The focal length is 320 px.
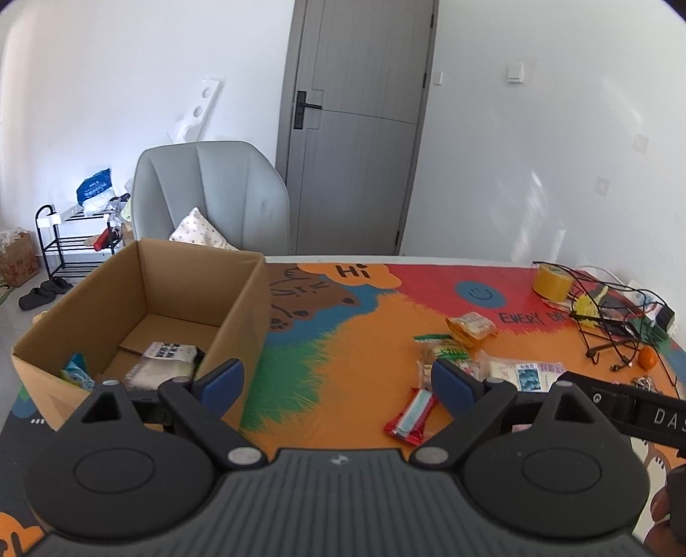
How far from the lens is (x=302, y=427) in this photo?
250mm

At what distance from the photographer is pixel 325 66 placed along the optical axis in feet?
4.886

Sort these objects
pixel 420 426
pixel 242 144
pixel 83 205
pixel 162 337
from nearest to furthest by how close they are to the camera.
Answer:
pixel 420 426
pixel 162 337
pixel 242 144
pixel 83 205

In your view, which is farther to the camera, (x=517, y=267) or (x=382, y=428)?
(x=517, y=267)

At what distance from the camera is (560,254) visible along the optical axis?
0.867 meters

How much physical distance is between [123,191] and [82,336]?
1.852m

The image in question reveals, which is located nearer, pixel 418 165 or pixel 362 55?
pixel 362 55

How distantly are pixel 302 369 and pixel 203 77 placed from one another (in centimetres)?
177.9

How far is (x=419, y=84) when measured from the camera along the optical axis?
1629 mm

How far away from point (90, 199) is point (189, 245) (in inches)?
70.66

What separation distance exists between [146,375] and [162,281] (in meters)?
0.127

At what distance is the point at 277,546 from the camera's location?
0.119ft

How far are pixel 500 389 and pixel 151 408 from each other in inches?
4.37

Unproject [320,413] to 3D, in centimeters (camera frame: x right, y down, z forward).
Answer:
(-1.6, 11.2, 26.6)

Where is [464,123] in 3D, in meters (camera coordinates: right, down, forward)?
(0.624, -0.810, 1.347)

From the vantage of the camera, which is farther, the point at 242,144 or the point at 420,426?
the point at 242,144

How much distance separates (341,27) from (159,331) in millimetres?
1872

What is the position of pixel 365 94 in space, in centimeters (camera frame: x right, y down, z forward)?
(15.4, -111.9, 161.7)

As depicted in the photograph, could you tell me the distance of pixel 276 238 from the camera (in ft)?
3.009

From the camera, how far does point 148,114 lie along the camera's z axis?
1392 millimetres

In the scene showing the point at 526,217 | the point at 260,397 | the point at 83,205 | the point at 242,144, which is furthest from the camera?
the point at 83,205

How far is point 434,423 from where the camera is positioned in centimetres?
26.3

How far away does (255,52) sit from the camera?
4.477ft
